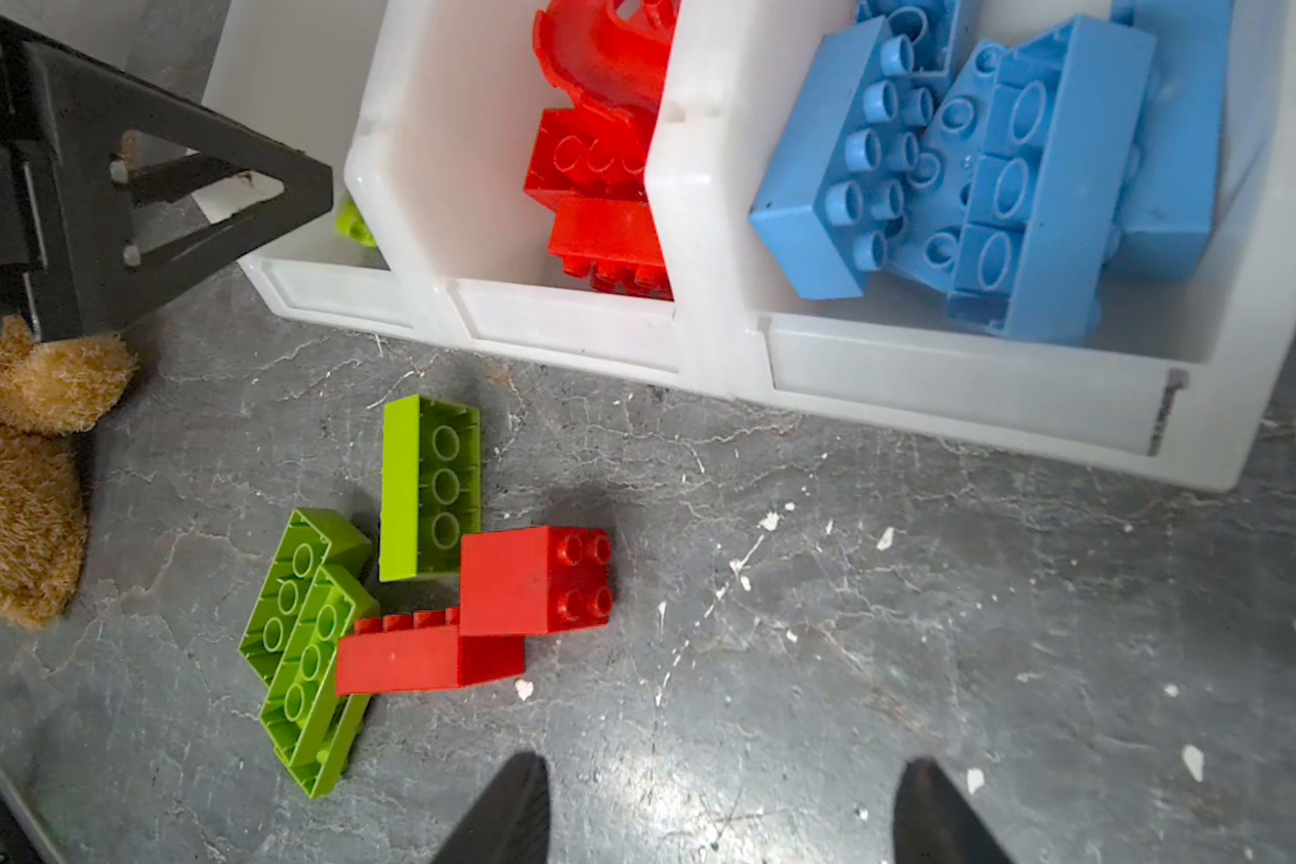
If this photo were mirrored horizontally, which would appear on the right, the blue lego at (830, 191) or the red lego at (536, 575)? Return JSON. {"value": "the red lego"}
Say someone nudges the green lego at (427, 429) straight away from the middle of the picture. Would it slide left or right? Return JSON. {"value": "left"}
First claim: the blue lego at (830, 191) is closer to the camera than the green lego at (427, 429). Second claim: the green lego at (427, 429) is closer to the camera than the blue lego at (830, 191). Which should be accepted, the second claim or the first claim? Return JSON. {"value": "the first claim"}
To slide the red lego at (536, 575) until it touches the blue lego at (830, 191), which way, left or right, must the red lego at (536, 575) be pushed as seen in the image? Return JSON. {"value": "right"}
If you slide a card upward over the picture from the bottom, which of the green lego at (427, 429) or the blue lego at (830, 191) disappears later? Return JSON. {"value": "the blue lego"}
